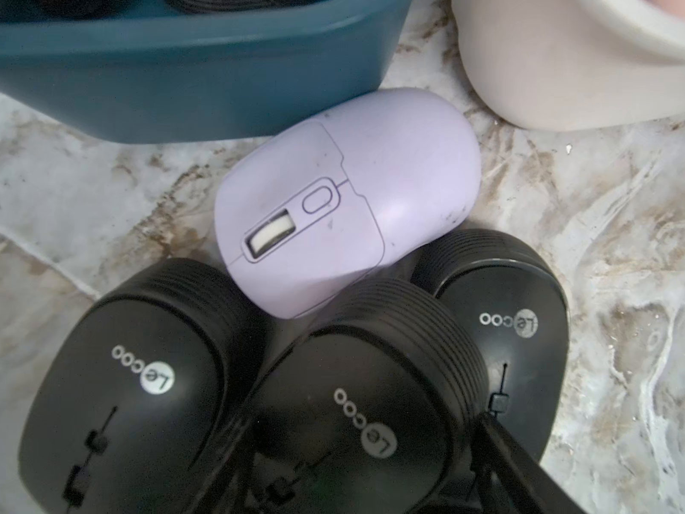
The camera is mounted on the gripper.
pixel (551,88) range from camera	96 mm.
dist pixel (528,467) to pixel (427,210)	73 mm.
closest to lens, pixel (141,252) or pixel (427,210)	Pixel (427,210).
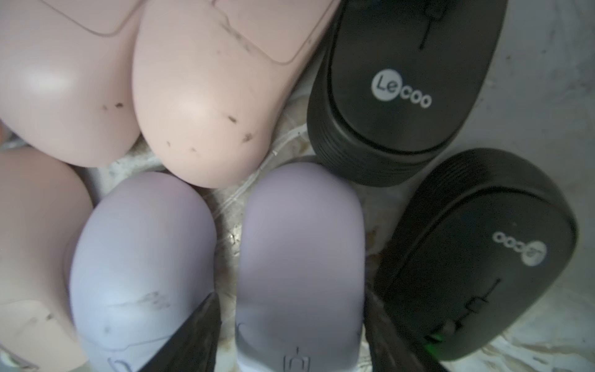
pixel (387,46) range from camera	70 mm.
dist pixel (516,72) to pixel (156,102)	153 mm.
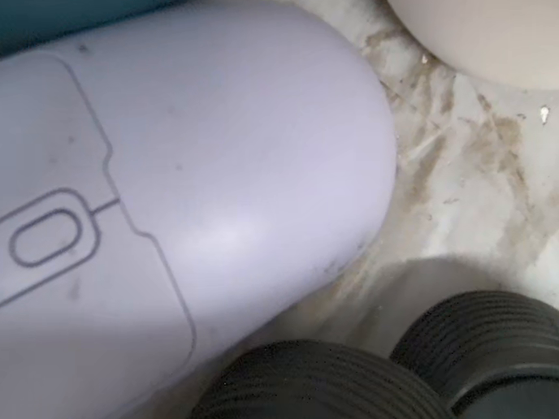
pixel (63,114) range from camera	77 mm.
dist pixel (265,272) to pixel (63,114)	38 mm.
